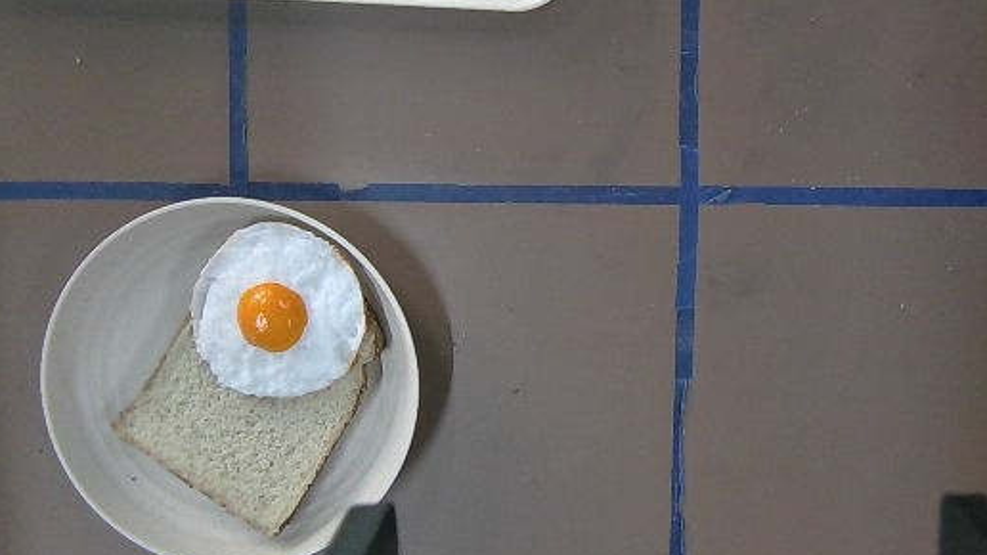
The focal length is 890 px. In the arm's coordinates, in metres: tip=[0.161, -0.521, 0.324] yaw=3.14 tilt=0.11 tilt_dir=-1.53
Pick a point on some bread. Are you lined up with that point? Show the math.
Bread: pixel (255, 454)
Where the gripper would land: (625, 302)
Gap right in the image ≈ -0.200 m
Gap up in the image ≈ -0.076 m
Image right, in the arm's axes = (cos(yaw), sin(yaw)) = (cos(3.14), sin(3.14)) = (-1.000, 0.002)
Image up, in the arm's axes = (-sin(yaw), cos(yaw)) = (-0.002, -1.000)
Move = gap right × image right + gap up × image up = -0.200 × (-1.000, 0.002) + (-0.076) × (-0.002, -1.000) = (0.200, 0.076) m
Goal = tip + move = (0.161, -0.521) + (0.200, 0.076) = (0.361, -0.445) m
Length of the move = √(0.200² + 0.076²) = 0.214 m
Lined up (within 0.02 m)? 0.214 ≥ 0.02, so no
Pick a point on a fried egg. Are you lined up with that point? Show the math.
Fried egg: pixel (276, 310)
Where the gripper would land: (625, 302)
Gap right in the image ≈ -0.179 m
Gap up in the image ≈ 0.003 m
Image right, in the arm's axes = (cos(yaw), sin(yaw)) = (cos(3.14), sin(3.14)) = (-1.000, 0.002)
Image up, in the arm's axes = (-sin(yaw), cos(yaw)) = (-0.002, -1.000)
Move = gap right × image right + gap up × image up = -0.179 × (-1.000, 0.002) + 0.003 × (-0.002, -1.000) = (0.179, -0.003) m
Goal = tip + move = (0.161, -0.521) + (0.179, -0.003) = (0.340, -0.524) m
Length of the move = √(0.179² + (-0.003)²) = 0.179 m
Lined up (within 0.02 m)? 0.179 ≥ 0.02, so no
